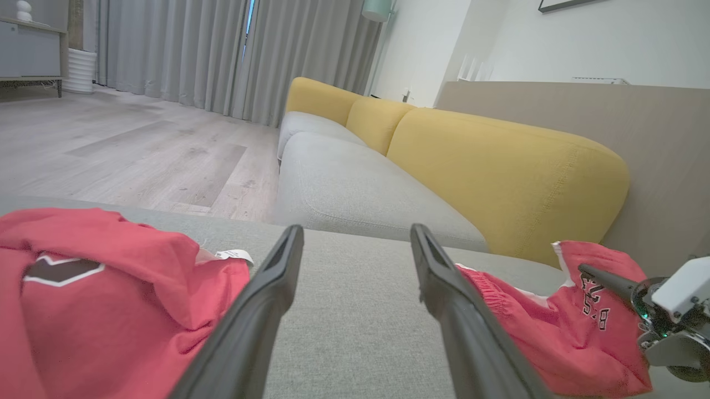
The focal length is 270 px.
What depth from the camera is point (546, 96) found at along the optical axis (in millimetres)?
1089

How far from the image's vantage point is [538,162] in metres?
0.737

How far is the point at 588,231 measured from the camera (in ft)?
2.479

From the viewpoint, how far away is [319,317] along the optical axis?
25.0 centimetres

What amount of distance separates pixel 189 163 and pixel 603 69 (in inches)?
80.68

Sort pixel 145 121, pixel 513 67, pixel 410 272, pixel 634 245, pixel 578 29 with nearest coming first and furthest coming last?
pixel 410 272 < pixel 634 245 < pixel 578 29 < pixel 513 67 < pixel 145 121

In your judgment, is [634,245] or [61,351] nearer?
[61,351]

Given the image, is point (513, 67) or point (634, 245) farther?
point (513, 67)

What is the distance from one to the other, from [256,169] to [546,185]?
1565mm

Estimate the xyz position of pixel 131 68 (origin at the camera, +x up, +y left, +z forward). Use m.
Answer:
(1.526, 2.381, 2.762)

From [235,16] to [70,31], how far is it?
145.9 centimetres

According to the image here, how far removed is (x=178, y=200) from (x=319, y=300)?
1.093 metres

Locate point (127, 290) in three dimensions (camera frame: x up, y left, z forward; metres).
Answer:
(-0.049, 0.141, 0.164)

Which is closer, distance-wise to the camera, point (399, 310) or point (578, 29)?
point (399, 310)

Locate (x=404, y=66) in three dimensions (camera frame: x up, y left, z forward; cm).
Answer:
(131.0, -44.1, 241.7)

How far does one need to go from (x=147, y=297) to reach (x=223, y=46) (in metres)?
3.592

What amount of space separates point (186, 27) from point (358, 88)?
1982 mm

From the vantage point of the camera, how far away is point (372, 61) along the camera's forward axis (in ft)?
11.014

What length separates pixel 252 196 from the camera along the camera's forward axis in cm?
135.3

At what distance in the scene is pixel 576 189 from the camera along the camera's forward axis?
2.252 feet

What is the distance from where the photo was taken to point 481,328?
0.070 meters

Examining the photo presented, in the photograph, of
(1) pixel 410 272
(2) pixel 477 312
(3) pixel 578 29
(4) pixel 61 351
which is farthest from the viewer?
(3) pixel 578 29

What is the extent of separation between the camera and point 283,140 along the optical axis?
5.887 feet
